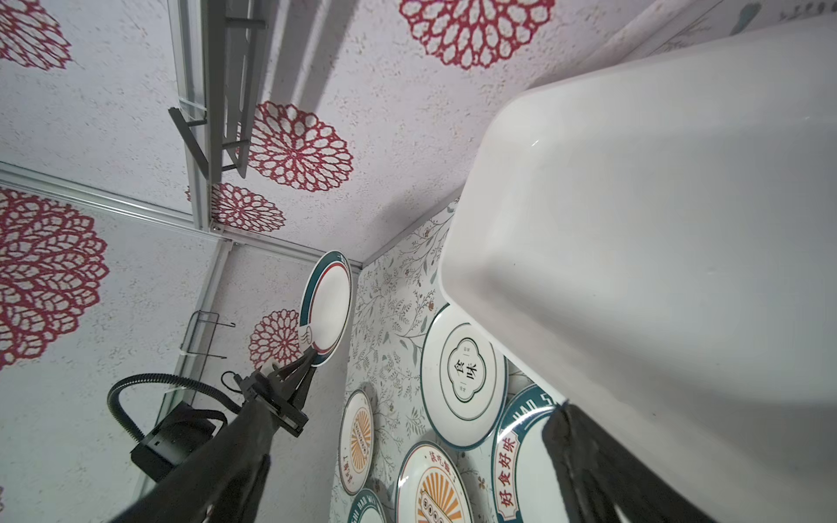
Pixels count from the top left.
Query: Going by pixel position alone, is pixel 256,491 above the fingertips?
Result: No.
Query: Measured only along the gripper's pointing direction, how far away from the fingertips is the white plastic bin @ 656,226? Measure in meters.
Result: 0.175m from the fingertips.
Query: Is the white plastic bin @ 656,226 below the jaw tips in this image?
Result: No.
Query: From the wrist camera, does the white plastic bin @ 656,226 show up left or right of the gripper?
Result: Looks like right.
